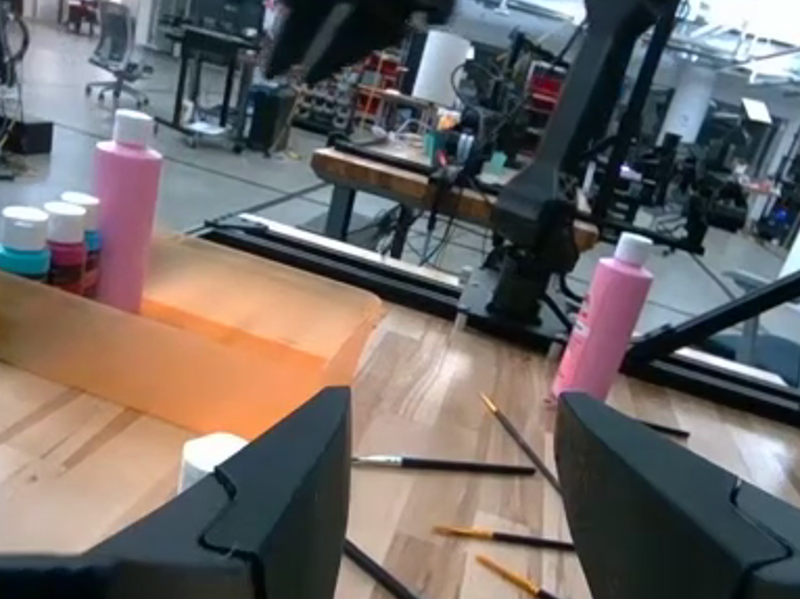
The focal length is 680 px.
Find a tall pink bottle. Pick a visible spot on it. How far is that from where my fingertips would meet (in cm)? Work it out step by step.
Where the fingertips would meet: at (458, 433), depth ~ 11.0 cm
Tall pink bottle: at (621, 286), depth ~ 57.4 cm
Ahead = object depth - fingertip depth = 57.4 - 11.0 = 46.4 cm
Right of the fingertips ~ 18.2 cm
Down from the fingertips ~ -4.3 cm
Total distance = sqrt(ahead**2 + right**2 + down**2) = sqrt(46.4**2 + 18.2**2 + (-4.3)**2) = 50.0 cm
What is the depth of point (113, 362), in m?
0.431
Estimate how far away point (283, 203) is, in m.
3.515
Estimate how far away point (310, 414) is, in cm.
9.4
